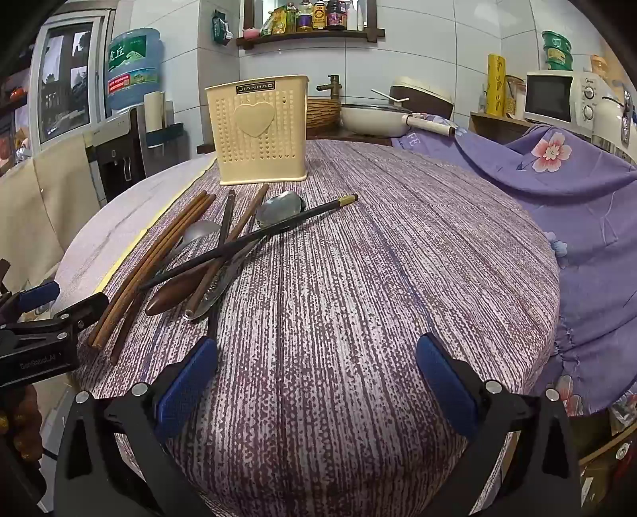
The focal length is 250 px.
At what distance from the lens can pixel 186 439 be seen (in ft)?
0.240

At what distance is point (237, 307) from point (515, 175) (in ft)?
2.563

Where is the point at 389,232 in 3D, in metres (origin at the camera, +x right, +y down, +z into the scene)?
(0.064, -0.032, 0.211)

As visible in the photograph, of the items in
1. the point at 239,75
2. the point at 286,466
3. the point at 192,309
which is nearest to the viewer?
the point at 286,466

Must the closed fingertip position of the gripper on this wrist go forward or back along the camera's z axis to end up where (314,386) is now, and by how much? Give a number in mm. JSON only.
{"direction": "back", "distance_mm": 29}

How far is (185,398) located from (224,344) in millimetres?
47

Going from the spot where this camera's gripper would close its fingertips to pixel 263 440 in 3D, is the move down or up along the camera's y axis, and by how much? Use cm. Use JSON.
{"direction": "down", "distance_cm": 3.2}

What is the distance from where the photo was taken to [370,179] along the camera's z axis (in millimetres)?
337

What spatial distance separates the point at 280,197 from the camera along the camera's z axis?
0.718ft

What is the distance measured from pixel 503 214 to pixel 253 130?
1.188ft

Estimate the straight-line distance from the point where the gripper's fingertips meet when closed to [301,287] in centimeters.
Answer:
3.7

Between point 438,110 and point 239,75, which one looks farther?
point 239,75

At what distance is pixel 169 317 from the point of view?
131mm

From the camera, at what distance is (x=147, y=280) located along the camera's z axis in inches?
5.83

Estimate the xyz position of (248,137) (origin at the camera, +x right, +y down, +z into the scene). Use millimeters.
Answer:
(-97, -183, 296)

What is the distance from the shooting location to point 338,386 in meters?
0.100

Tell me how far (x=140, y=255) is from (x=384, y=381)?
230mm

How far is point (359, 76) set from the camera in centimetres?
95.9

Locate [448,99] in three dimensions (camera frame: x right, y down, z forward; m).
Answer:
(0.588, -0.764, 0.795)

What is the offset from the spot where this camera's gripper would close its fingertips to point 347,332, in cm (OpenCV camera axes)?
(1.4, -0.2, -0.4)

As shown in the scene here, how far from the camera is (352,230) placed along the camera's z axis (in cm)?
21.3

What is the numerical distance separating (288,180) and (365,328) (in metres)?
0.268

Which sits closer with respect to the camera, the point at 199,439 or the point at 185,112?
the point at 199,439

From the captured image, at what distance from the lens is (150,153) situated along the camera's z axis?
2.496 feet

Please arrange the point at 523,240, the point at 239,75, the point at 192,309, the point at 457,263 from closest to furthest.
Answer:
the point at 192,309 < the point at 457,263 < the point at 523,240 < the point at 239,75

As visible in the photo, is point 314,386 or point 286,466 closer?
point 286,466

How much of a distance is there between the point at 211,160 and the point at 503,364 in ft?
1.999
